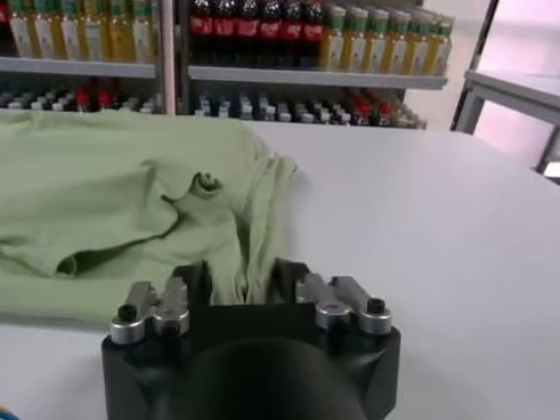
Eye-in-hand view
**Question:** Which object has the greater depth, the spot at pixel <194, 110> or the collar seen at <207, 183>? Format: JSON
**Answer:** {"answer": "spot at pixel <194, 110>"}

**Question:** Could you estimate how far the spot at pixel <282, 25> is from the camera? (Unit: feet) Format: JSON
**Answer:** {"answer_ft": 3.9}

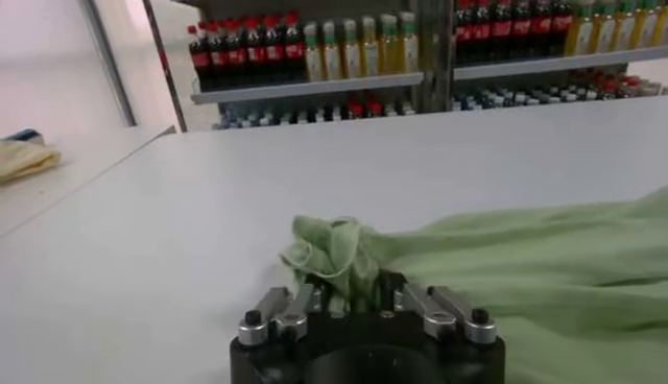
**Question:** Which object has the greater depth, the spot at pixel <217, 216> or the spot at pixel <446, 40>? Format: JSON
**Answer:** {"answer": "spot at pixel <446, 40>"}

**Question:** Could you estimate how far the spot at pixel <596, 69> is from the camera? (Unit: feet) Format: JSON
**Answer:** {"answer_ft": 4.9}

